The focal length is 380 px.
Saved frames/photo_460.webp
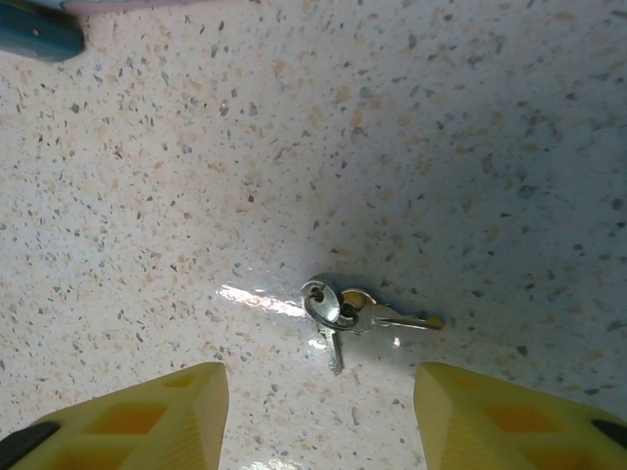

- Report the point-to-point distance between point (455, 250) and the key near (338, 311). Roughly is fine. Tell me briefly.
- About 37mm, straight-line.
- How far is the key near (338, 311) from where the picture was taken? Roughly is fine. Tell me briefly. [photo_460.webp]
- Its depth is about 112mm.
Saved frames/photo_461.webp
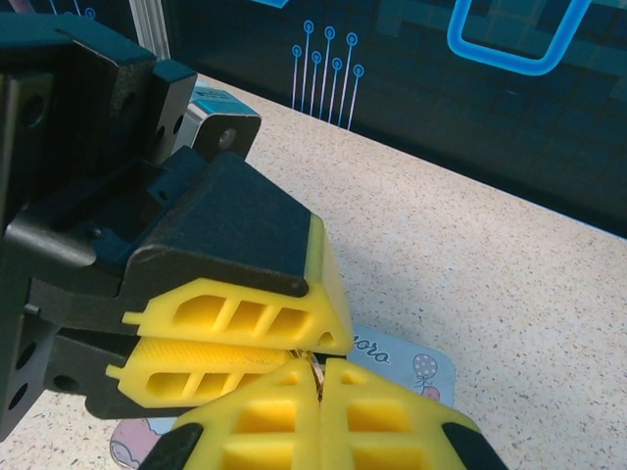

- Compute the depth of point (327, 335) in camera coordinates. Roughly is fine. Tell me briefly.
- 108mm or so.
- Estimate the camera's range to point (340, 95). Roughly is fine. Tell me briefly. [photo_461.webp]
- It's roughly 602mm from the lens.
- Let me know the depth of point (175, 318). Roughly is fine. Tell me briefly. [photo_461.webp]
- Looks like 85mm.
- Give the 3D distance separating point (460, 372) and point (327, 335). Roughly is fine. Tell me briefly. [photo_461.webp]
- Roughly 264mm in a straight line.
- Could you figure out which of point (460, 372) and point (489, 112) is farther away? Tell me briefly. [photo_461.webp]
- Point (489, 112) is further away.
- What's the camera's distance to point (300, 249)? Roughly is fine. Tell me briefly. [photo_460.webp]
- Its depth is about 113mm.
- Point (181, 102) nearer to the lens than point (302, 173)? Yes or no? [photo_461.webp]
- yes
